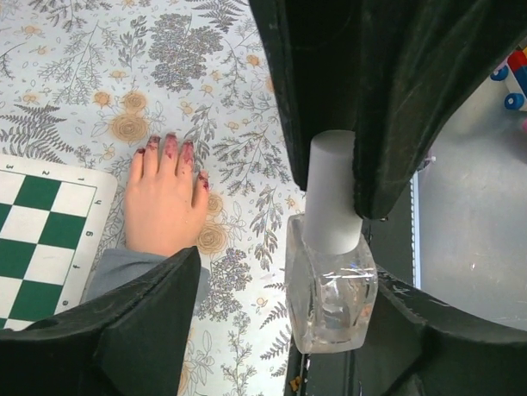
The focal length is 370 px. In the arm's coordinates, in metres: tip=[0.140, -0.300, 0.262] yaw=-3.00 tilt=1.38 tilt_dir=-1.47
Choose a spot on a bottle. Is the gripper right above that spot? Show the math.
Bottle: pixel (330, 262)
Where the gripper would land: (266, 257)
Error right in the image ≈ 0.009 m
Error up in the image ≈ -0.019 m
Image right, in the arm's axes = (cos(yaw), sin(yaw)) = (cos(-3.00), sin(-3.00)) = (-0.990, -0.141)
Image up, in the arm's axes = (-sin(yaw), cos(yaw)) = (0.141, -0.990)
Move = error right * image right + error up * image up = 0.009 * (-0.990, -0.141) + (-0.019) * (0.141, -0.990) = (-0.012, 0.018) m
New position = tip + move = (0.140, -0.300) + (-0.012, 0.018) = (0.128, -0.282) m
Distance to move = sqrt((-0.012)^2 + 0.018^2) = 0.022 m
Lined up (within 0.02 m)? 0.022 >= 0.02, so no
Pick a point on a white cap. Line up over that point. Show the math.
White cap: pixel (332, 222)
Where the gripper would land: (266, 257)
Error right in the image ≈ 0.007 m
Error up in the image ≈ -0.011 m (as if seen from straight overhead; perspective puts the point's pixel above the landing spot)
Image right, in the arm's axes = (cos(yaw), sin(yaw)) = (cos(-3.00), sin(-3.00)) = (-0.990, -0.141)
Image up, in the arm's axes = (-sin(yaw), cos(yaw)) = (0.141, -0.990)
Move = error right * image right + error up * image up = 0.007 * (-0.990, -0.141) + (-0.011) * (0.141, -0.990) = (-0.008, 0.010) m
New position = tip + move = (0.140, -0.300) + (-0.008, 0.010) = (0.132, -0.290) m
Distance to move = sqrt((-0.008)^2 + 0.010^2) = 0.013 m
Already lined up (within 0.02 m)? 0.013 < 0.02, so yes
